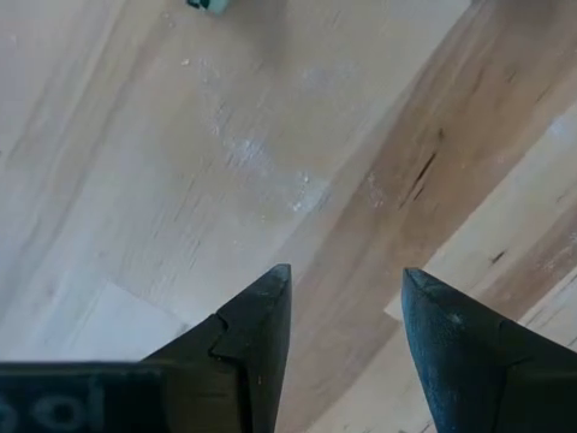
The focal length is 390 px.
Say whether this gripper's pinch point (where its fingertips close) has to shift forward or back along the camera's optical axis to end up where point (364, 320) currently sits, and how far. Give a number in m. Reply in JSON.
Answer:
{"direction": "forward", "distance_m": 0.034}

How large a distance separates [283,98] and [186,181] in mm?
41

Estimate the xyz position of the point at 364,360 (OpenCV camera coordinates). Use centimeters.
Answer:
(3.0, 5.6, 14.8)

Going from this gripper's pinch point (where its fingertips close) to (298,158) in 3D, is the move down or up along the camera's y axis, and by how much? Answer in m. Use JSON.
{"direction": "up", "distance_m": 0.038}

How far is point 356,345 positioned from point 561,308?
7.8cm

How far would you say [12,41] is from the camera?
117mm

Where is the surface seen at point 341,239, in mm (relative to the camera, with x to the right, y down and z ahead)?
(18, 8, 132)

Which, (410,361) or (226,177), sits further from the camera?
(410,361)

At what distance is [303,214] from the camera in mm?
130

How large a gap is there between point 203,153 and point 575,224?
0.415ft

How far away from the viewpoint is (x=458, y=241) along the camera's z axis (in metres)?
0.130

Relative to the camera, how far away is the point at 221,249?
136mm

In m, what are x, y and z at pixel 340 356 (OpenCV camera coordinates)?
(0.020, 0.054, 0.148)

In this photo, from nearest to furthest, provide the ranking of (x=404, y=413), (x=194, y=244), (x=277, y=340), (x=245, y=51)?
(x=277, y=340)
(x=245, y=51)
(x=194, y=244)
(x=404, y=413)

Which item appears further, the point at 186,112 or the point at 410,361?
the point at 410,361

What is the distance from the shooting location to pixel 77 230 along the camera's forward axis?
5.37 inches

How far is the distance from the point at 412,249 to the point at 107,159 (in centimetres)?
10.5

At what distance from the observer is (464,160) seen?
0.121 m

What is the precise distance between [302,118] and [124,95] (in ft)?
0.177

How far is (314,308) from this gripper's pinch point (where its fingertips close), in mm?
37

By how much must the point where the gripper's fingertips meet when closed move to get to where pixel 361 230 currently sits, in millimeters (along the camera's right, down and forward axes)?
(7, -15, 22)

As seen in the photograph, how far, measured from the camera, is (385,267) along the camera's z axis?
0.135 m

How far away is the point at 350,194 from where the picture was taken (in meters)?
0.127

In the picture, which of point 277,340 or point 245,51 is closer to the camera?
point 277,340

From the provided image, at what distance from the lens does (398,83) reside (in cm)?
11.5

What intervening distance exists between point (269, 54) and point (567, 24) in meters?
0.087

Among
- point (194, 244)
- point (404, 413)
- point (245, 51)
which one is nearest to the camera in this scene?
point (245, 51)
